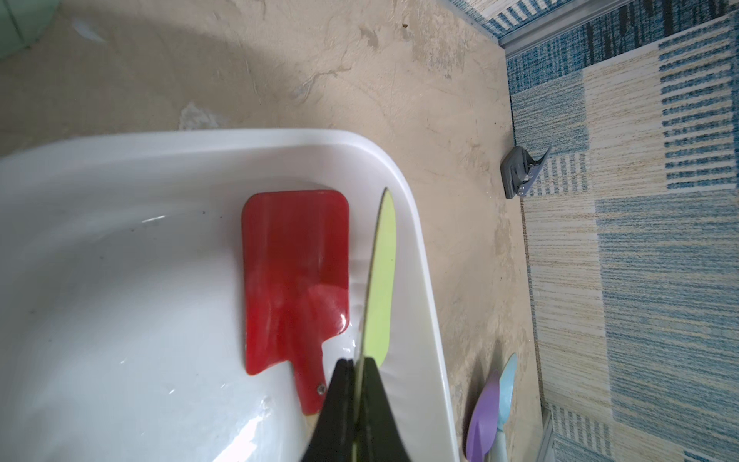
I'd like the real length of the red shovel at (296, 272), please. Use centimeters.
about 10.7 cm
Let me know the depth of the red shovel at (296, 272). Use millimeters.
about 144 mm
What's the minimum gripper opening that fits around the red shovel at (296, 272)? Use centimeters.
about 6.1 cm
